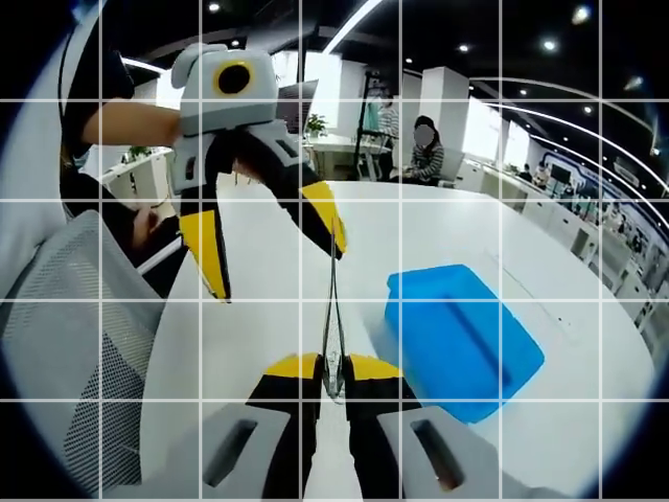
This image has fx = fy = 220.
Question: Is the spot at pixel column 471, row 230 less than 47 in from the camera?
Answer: Yes.

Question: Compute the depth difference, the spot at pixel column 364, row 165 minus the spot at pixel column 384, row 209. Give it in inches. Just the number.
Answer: 67.0

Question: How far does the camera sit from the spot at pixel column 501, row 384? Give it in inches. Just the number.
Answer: 6.1

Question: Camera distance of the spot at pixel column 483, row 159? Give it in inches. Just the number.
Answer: 159.8

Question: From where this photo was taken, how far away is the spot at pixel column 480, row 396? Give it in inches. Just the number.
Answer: 5.8

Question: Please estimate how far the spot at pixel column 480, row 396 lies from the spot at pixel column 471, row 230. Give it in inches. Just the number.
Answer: 17.3

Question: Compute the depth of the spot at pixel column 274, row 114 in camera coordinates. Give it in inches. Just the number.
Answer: 5.9

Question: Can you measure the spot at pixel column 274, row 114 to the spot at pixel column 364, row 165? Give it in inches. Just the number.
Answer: 89.2

